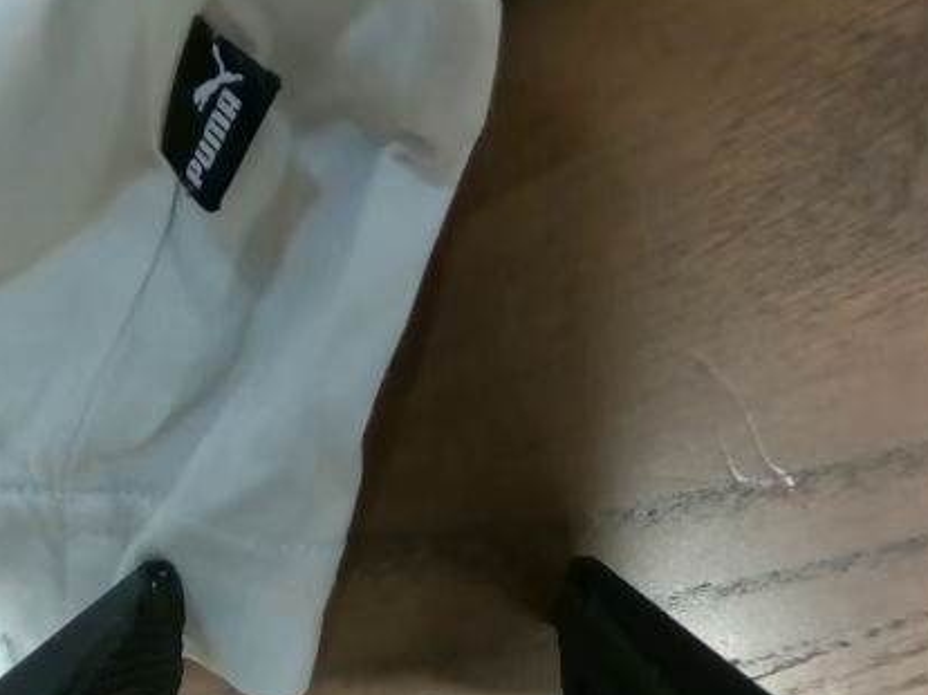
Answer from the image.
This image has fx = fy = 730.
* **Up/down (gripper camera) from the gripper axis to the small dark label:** up
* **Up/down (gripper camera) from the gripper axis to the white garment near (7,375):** up
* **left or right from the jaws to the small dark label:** left
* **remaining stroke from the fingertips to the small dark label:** 9mm
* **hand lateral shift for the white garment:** left: 43mm
